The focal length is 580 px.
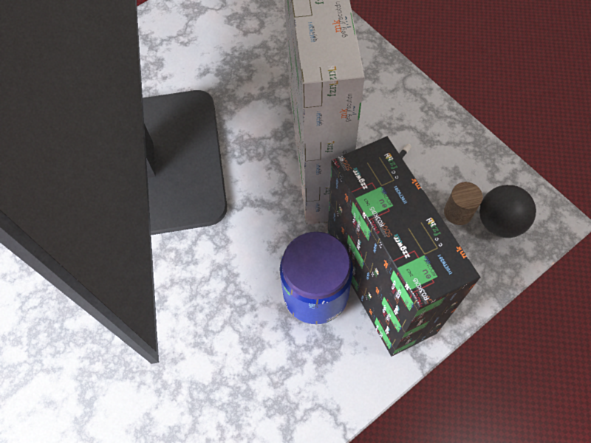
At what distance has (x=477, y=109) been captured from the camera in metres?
1.657

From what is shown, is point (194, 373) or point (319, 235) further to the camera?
point (194, 373)

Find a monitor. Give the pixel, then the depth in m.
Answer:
(97, 159), 0.484 m

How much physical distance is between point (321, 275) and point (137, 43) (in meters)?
0.394

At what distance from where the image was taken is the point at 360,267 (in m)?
0.645

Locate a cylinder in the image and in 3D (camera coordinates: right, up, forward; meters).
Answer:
(462,203), at (0.206, 0.022, 0.716)

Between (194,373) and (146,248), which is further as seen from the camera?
(194,373)

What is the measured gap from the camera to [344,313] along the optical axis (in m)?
0.711

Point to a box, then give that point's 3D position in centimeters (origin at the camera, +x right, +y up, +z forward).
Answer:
[396,246], at (9.2, -2.2, 52.8)

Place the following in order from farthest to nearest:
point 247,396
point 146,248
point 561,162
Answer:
1. point 561,162
2. point 247,396
3. point 146,248

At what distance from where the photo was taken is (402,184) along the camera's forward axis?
55.4 centimetres

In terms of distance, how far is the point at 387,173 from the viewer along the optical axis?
0.560 meters

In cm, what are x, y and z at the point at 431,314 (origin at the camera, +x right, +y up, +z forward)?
(13.3, -9.1, 56.5)

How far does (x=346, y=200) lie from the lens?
0.582 metres

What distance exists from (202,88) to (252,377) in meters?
0.431

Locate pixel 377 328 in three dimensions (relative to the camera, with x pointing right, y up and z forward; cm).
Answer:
(9.8, -12.7, 68.9)

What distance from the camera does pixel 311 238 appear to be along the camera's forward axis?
63.7 cm

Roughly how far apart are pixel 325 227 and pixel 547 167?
104.5cm

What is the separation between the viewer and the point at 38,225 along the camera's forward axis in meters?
0.338

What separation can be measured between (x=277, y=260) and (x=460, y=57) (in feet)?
4.081
